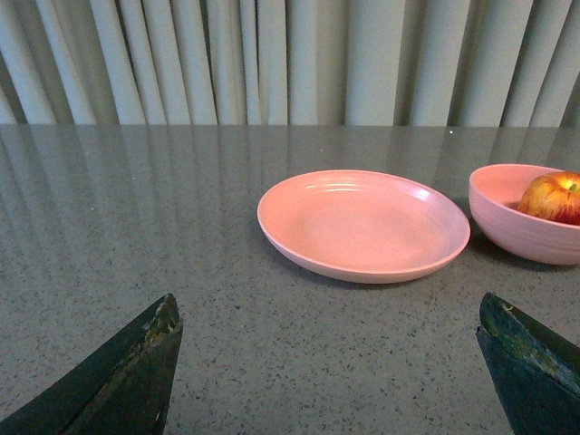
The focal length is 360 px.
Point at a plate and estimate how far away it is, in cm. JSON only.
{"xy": [362, 227], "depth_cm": 35.8}
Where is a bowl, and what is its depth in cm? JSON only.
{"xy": [526, 231], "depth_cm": 27.9}
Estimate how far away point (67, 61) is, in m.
0.646
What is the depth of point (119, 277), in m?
0.295
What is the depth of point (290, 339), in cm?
23.8
